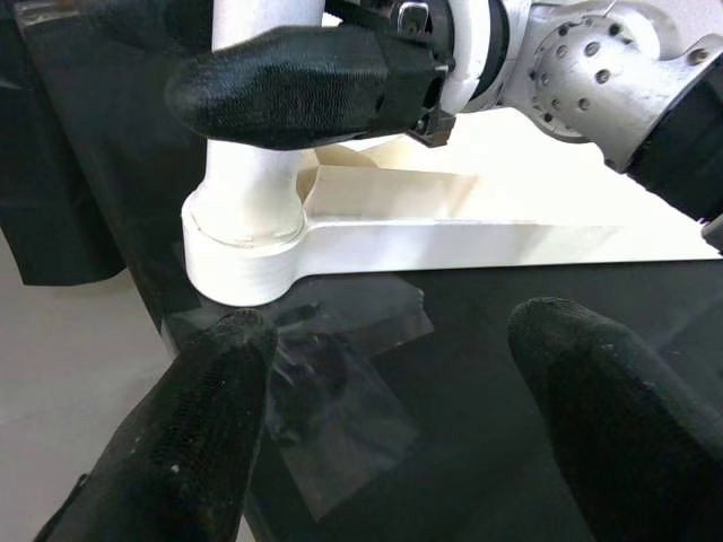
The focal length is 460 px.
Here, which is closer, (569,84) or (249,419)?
(249,419)

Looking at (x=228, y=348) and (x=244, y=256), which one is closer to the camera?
(x=228, y=348)

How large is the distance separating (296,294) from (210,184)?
7.2 centimetres

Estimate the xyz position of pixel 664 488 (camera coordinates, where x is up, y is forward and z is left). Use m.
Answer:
(-0.028, 0.060, -0.039)

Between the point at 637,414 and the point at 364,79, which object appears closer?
the point at 637,414

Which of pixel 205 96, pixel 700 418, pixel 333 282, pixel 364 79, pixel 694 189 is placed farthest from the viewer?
pixel 333 282

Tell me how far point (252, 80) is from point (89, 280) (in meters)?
0.936

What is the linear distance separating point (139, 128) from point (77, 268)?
0.653 meters

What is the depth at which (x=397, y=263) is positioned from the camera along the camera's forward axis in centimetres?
26.3

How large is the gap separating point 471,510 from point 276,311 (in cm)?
12.4

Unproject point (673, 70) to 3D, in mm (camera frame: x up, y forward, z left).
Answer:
(71, 161, -108)

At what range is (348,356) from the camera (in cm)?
21.9

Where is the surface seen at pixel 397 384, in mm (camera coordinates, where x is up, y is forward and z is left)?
(-53, 215, -14)

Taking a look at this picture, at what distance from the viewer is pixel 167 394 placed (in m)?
0.068

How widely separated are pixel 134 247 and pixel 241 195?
0.071 m

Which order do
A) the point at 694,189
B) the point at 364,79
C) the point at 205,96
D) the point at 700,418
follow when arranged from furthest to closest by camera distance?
1. the point at 694,189
2. the point at 364,79
3. the point at 205,96
4. the point at 700,418

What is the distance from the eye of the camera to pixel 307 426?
0.612 ft

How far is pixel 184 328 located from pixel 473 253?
0.170 meters

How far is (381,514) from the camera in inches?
6.62

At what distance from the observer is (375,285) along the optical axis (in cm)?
26.0

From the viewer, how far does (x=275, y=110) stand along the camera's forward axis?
0.088m

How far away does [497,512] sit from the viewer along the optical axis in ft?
0.589

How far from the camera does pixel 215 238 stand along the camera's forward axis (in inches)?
8.19
